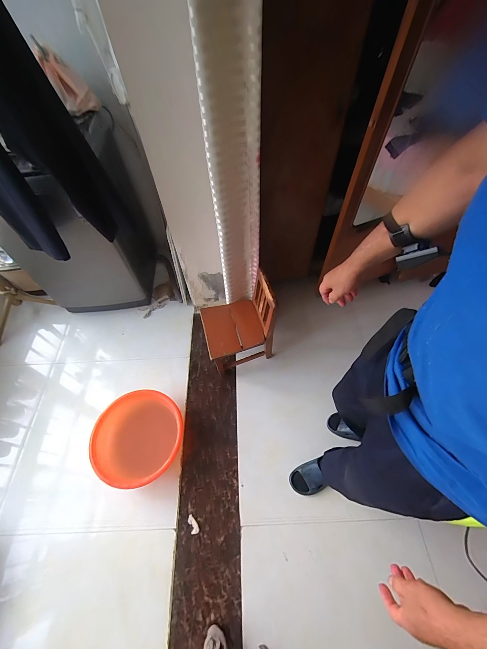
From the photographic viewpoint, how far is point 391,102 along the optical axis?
2.624ft

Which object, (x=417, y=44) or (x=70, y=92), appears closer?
(x=417, y=44)

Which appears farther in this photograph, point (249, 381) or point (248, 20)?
point (249, 381)

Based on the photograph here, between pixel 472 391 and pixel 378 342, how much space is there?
11.25 inches

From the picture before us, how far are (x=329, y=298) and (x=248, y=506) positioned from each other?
1.006m

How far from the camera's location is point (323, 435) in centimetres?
131.6

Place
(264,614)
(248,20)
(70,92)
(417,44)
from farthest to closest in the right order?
(70,92), (264,614), (417,44), (248,20)

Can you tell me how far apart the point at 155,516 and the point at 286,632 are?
655 millimetres

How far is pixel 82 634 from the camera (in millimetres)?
1202

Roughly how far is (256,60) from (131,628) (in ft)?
6.693

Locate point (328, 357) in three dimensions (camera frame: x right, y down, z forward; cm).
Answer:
(47.8, 18.7, 153.0)

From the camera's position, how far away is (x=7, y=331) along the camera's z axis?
5.821 feet

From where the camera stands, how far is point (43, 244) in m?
1.110

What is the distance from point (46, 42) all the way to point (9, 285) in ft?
4.268

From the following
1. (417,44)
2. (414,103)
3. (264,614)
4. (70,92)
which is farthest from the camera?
(414,103)

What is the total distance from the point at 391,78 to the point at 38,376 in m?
2.610

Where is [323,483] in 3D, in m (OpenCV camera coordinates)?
(0.347, 0.692, 1.190)

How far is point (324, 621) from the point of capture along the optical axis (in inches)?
40.21

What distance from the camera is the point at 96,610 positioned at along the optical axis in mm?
1246

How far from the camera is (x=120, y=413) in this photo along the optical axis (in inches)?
49.99

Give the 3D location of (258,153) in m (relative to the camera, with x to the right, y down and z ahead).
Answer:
(0.047, -0.551, 0.879)

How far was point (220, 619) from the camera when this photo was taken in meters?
1.002

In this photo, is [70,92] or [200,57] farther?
[70,92]
